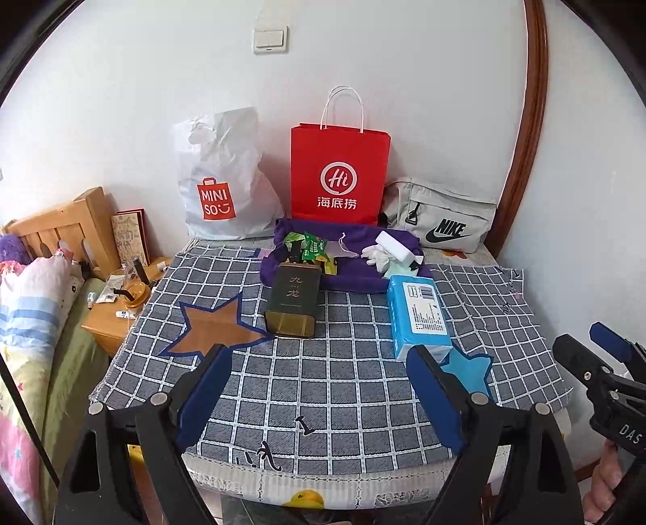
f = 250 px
[INFO] the white sponge block seen at (398, 244) depth estimate (cm): 49
[INFO] farther item, the counter seen at (343, 404) vs the purple cloth pouch seen at (355, 242): purple cloth pouch
[INFO] depth at the dark tea tin seen at (292, 299) (cm): 39
[INFO] the blue tissue pack seen at (418, 315) compared to the wooden nightstand seen at (108, 323), nearer: blue tissue pack
[INFO] the brown star seen at (210, 327) depth from viewpoint (cm): 40
[INFO] sensor-to-spot at (219, 131) distance (cm): 39
[INFO] the spot at (436, 128) distance to camera (cm): 55
[INFO] measured depth of the spot at (161, 284) (cm): 46
